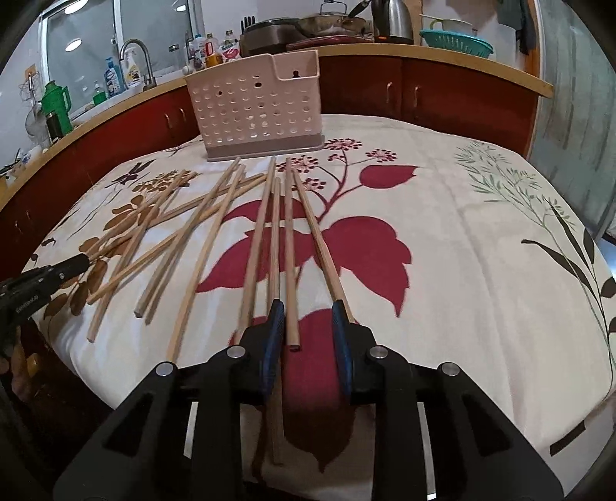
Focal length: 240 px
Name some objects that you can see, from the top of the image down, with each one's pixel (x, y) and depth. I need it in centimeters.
- silver faucet: [150, 80], 81.4 cm
- pink plastic basket: [264, 104], 26.8 cm
- wooden chopstick: [249, 182], 26.2 cm
- wooden chopstick: [186, 230], 20.1 cm
- wooden chopstick: [151, 254], 18.4 cm
- wooden chopstick: [273, 291], 14.9 cm
- wooden chopstick: [337, 292], 14.2 cm
- wooden chopstick: [246, 315], 13.8 cm
- wooden chopstick: [293, 340], 12.3 cm

